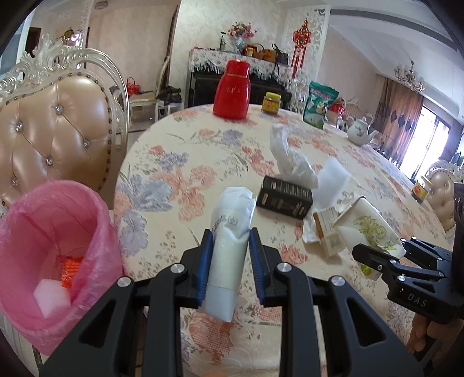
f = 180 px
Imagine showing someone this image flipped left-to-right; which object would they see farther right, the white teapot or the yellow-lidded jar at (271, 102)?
the yellow-lidded jar
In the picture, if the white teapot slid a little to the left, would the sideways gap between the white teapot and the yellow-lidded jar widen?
no
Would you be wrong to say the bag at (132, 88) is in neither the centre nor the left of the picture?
yes
